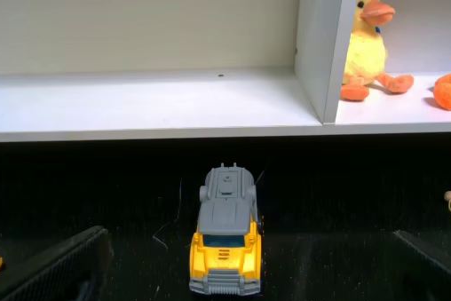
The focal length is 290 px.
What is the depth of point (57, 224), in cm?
31.7
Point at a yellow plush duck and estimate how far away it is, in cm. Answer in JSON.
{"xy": [367, 54], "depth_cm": 33.4}
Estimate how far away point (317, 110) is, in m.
0.310
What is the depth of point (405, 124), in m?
0.287
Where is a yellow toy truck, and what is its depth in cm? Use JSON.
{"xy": [225, 258], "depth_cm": 21.7}
